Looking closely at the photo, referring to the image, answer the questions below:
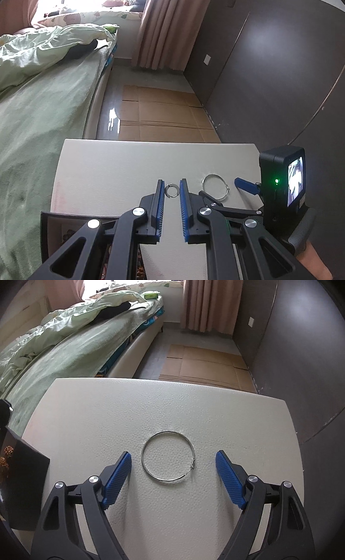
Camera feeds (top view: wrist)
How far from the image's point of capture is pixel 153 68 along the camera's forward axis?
4.760 ft

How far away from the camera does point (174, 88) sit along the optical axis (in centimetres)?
139.0

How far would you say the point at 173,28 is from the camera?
1.15m

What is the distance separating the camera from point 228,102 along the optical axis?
96.7 cm

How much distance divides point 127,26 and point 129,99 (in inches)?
33.93

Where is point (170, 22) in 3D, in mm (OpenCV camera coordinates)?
(-16, -1138, 1110)

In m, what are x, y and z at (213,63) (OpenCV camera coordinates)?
(0.345, -0.649, 1.103)

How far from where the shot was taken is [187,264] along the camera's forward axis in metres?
0.15

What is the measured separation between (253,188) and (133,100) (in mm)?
1053

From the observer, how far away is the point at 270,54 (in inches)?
22.81

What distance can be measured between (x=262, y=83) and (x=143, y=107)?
0.81 meters

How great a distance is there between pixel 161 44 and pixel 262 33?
0.98m

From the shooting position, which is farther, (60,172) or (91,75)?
(91,75)

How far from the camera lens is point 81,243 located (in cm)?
4.7

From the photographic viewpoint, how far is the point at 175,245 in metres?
0.16

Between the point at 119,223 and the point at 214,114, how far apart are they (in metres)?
1.15

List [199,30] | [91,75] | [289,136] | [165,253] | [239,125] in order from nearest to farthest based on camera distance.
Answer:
1. [165,253]
2. [91,75]
3. [289,136]
4. [239,125]
5. [199,30]

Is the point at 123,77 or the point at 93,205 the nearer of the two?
the point at 93,205

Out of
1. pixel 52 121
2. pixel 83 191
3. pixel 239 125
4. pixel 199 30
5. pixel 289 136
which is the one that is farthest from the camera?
pixel 199 30

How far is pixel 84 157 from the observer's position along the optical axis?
21.3 centimetres

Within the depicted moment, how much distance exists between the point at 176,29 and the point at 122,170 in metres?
1.51

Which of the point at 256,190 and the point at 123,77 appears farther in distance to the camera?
the point at 123,77

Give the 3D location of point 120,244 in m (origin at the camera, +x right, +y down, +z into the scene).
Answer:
(-0.022, 0.044, 0.049)
